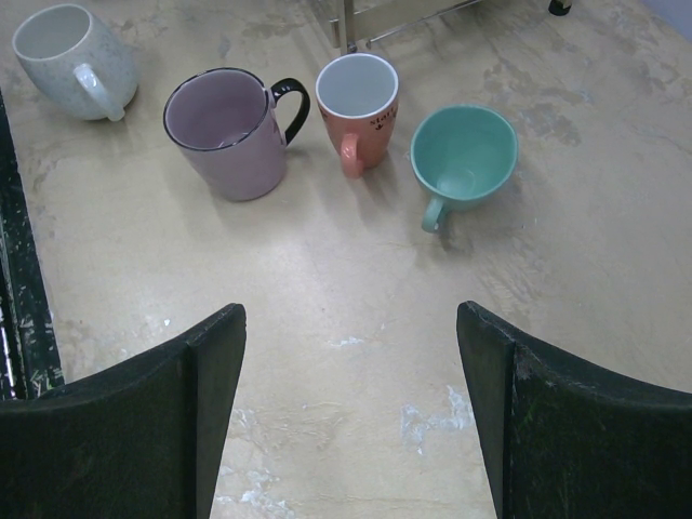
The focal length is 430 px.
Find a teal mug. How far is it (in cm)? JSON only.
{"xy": [465, 148], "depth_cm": 38.8}
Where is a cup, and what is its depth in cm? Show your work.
Pixel: (357, 87)
Edges: (346, 55), (381, 161)
Apparent size = √((381 − 346)² + (161 − 55)²) = 112 px
True size ≈ 9.6 cm
Distance from the camera = focal length × true size ÷ apparent size = 430 × 9.6 ÷ 112 = 36.9 cm
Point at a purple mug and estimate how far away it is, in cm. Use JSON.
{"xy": [220, 119], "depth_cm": 39.8}
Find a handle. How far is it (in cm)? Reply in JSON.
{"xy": [88, 78], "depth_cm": 38.9}
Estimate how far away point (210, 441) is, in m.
0.113
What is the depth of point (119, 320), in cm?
37.7
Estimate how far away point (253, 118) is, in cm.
39.9
